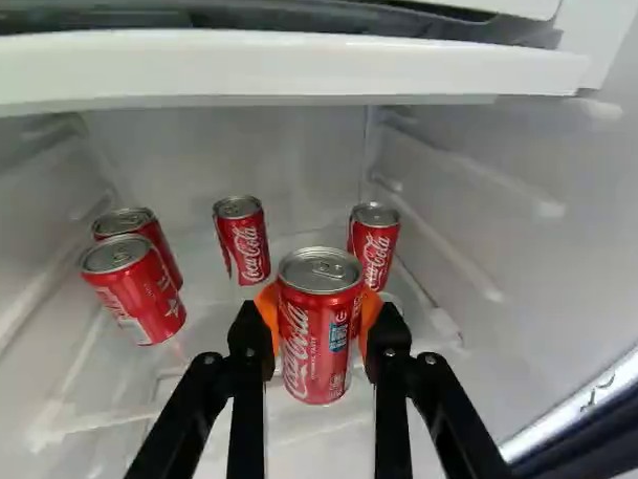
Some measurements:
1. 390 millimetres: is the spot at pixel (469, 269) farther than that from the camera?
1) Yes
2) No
2) No
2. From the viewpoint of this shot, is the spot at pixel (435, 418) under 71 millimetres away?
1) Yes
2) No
2) No
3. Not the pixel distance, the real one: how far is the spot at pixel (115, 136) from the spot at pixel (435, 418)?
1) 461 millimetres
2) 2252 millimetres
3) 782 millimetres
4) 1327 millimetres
1) 461 millimetres
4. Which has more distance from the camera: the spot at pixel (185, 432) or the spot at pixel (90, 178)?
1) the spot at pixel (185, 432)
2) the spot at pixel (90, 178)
2) the spot at pixel (90, 178)
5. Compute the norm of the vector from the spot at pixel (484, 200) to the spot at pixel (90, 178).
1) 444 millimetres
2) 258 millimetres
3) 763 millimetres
1) 444 millimetres
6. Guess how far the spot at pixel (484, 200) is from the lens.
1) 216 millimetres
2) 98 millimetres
1) 216 millimetres
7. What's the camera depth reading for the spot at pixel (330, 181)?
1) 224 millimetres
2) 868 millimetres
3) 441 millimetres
3) 441 millimetres
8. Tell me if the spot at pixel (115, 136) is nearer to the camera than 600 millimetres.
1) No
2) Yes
2) Yes
